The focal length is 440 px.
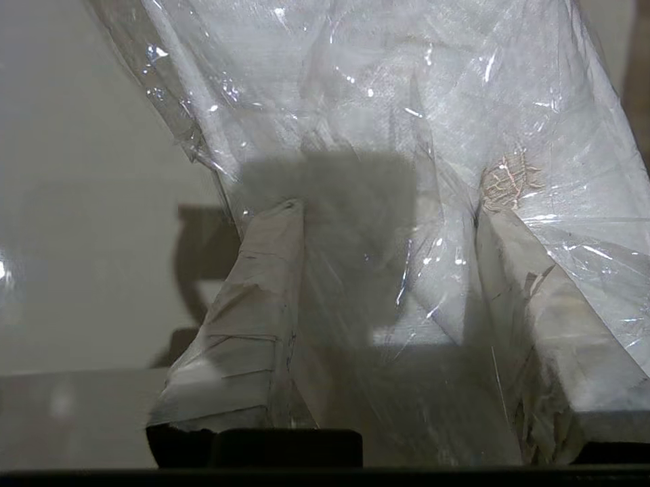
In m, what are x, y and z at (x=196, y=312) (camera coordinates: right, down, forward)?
(-0.096, 0.052, 0.333)

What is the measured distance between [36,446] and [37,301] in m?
0.120

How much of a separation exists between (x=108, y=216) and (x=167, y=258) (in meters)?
0.056

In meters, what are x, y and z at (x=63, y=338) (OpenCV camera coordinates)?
(-0.196, 0.072, 0.338)

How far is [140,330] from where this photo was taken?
335 millimetres

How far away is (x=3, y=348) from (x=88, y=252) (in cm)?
10.1

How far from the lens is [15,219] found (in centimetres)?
32.1

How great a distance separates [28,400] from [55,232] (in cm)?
13.6

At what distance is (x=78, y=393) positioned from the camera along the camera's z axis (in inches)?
13.59

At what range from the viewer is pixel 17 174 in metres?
0.311

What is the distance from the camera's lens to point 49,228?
0.323m

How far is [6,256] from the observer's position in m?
0.327

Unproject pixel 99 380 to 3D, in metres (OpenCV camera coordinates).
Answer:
(-0.172, 0.105, 0.343)

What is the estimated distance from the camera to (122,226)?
32.6 cm

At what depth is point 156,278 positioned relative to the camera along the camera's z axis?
0.324 metres

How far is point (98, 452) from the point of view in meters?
0.352

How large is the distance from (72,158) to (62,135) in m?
0.019
